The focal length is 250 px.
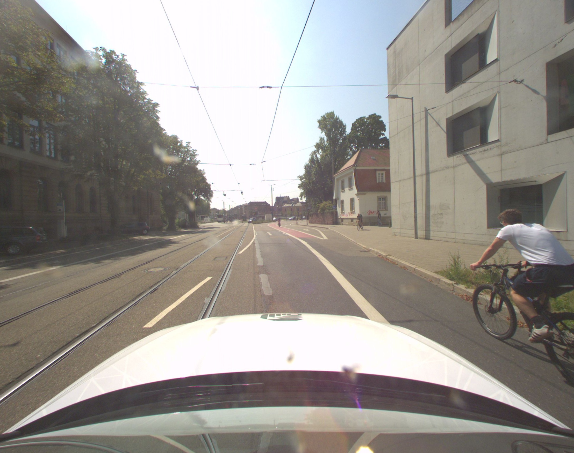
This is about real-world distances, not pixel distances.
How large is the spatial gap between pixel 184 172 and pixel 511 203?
114 ft

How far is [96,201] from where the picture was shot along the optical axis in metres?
28.2

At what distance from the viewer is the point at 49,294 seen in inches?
203

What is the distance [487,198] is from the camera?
11.1m

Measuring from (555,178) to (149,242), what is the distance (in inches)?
793

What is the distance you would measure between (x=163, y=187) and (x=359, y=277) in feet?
109

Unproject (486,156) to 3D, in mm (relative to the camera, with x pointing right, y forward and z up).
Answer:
(8605, 11082, 2999)

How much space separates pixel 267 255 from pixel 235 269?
285 cm

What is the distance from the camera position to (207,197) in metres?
53.9

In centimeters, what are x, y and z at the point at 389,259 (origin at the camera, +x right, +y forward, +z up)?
(388, 973, -122)

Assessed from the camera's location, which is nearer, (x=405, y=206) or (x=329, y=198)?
(x=405, y=206)

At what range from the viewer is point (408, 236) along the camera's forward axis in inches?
662

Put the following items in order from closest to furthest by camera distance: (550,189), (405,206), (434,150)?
1. (550,189)
2. (434,150)
3. (405,206)

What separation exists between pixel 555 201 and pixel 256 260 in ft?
34.0

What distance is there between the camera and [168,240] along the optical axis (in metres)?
18.4

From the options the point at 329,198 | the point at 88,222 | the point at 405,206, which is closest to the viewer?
the point at 405,206

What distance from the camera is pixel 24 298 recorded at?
481 centimetres

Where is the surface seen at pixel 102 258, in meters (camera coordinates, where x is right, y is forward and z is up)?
(-7.53, 10.02, -1.29)

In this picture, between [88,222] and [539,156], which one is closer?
[539,156]

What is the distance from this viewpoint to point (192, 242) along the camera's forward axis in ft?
51.3

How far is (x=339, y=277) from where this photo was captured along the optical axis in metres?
6.68

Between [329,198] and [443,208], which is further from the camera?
[329,198]

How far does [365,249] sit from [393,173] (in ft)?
26.7
